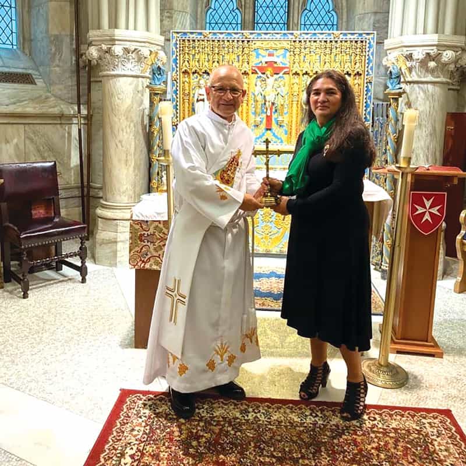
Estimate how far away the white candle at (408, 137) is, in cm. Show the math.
Endpoints: (411, 108), (404, 165)
Physical size ≈ 31.4 cm
Apparent size = √((411 - 404)² + (165 - 108)²) = 57 px
Focal length ≈ 560 px
Depth = focal length × physical size / apparent size = 560 × 31.4 / 57 = 308.5 cm
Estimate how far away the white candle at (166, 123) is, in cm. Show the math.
Endpoints: (165, 101), (168, 151)
Physical size ≈ 28.6 cm
Apparent size = √((168 - 165)² + (151 - 101)²) = 50 px
Depth = focal length × physical size / apparent size = 560 × 28.6 / 50 = 320.3 cm
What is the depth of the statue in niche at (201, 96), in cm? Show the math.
Endpoints: (200, 78), (204, 110)
Physical size ≈ 32.4 cm
Apparent size = √((204 - 200)² + (110 - 78)²) = 32 px
Depth = focal length × physical size / apparent size = 560 × 32.4 / 32 = 567.0 cm
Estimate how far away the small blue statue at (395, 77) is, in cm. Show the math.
Endpoints: (392, 64), (394, 90)
Physical size ≈ 24.7 cm
Apparent size = √((394 - 392)² + (90 - 64)²) = 26 px
Depth = focal length × physical size / apparent size = 560 × 24.7 / 26 = 532.0 cm
